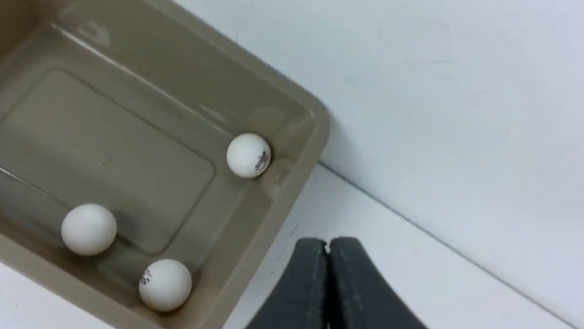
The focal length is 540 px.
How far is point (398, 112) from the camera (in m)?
0.418
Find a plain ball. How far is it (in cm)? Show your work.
Location: (88, 225)
Endpoints: (89, 204), (89, 255)
Size in pixels = 255 - 204 = 51 px
Physical size ≈ 3.9 cm
Depth = focal length · physical size / size in pixels = 540 · 3.9 / 51 = 41.3 cm
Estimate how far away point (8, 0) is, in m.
0.435
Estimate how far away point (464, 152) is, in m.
0.419
